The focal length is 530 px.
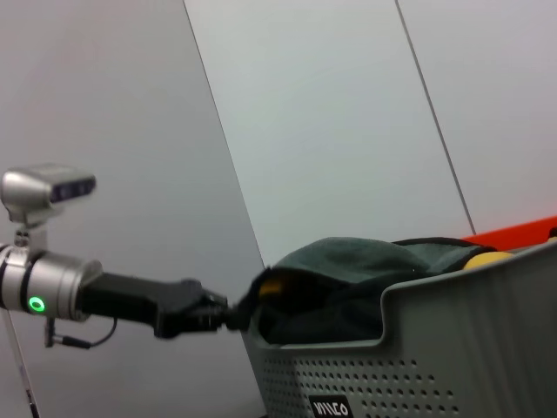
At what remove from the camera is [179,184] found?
81.0cm

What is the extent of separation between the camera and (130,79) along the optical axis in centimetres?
79.8

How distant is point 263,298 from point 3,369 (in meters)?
0.430

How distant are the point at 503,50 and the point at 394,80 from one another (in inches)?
5.04

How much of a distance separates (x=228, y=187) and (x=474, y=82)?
0.409 m

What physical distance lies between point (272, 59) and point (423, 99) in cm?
24.4

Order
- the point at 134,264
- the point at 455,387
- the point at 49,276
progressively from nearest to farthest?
the point at 455,387 → the point at 49,276 → the point at 134,264

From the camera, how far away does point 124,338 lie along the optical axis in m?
0.763

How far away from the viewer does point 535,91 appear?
21.31 inches

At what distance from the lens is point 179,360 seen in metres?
0.791

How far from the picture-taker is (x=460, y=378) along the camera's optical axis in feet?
1.073

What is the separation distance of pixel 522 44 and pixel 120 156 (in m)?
0.546

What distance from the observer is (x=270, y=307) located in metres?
0.506

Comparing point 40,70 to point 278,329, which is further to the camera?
point 40,70

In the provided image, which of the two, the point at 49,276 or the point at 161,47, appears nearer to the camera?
the point at 49,276

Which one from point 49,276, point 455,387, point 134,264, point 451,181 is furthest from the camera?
point 134,264

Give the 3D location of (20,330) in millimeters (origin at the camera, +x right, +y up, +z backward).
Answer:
(-357, -162, -719)

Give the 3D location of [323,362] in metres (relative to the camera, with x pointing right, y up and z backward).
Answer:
(0.031, -0.123, -0.427)

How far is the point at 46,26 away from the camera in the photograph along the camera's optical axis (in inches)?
29.82

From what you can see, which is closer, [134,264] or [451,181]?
[451,181]

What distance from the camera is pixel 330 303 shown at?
1.449ft

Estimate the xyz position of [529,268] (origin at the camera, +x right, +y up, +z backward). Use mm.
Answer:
(143, -34, -310)

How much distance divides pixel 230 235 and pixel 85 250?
0.697 feet
